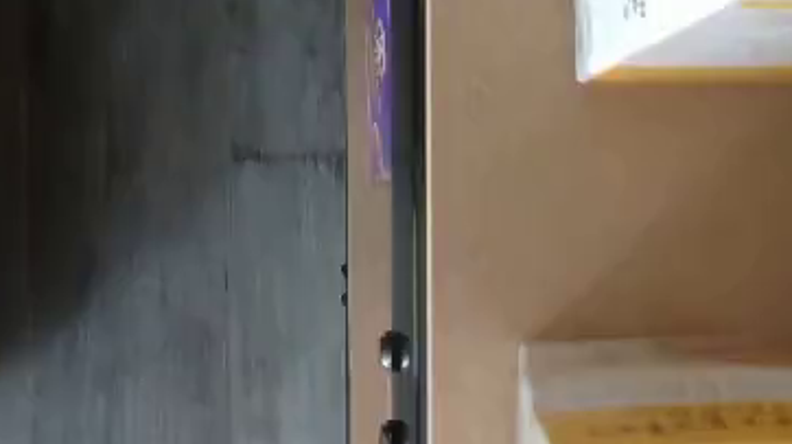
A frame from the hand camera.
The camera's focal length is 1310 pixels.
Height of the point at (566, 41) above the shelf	0 cm
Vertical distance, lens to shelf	25 cm
